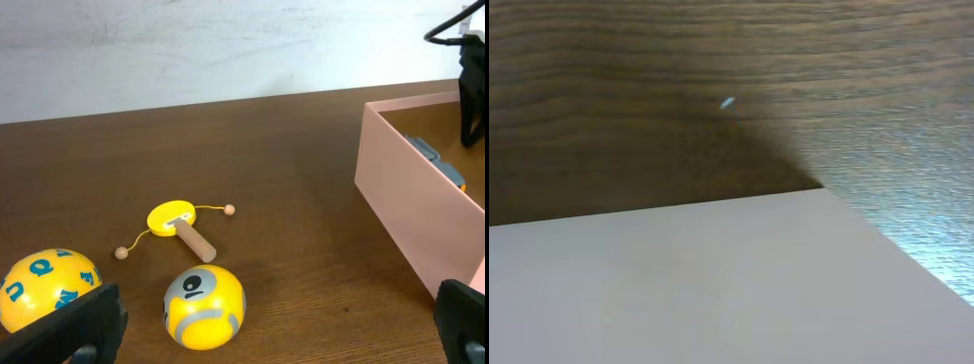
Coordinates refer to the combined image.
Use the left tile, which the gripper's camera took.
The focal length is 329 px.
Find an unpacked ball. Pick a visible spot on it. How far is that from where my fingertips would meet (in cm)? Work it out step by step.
Where the fingertips would meet: at (280, 298), depth ~ 9.5 cm
Unpacked ball: at (204, 302), depth ~ 21.1 cm
Ahead = object depth - fingertip depth = 21.1 - 9.5 = 11.6 cm
Right of the fingertips ~ -5.0 cm
Down from the fingertips ~ 4.4 cm
Total distance = sqrt(ahead**2 + right**2 + down**2) = sqrt(11.6**2 + (-5.0)**2 + 4.4**2) = 13.4 cm
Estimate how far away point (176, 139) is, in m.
0.49
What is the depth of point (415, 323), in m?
0.25
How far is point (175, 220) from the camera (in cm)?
33.4
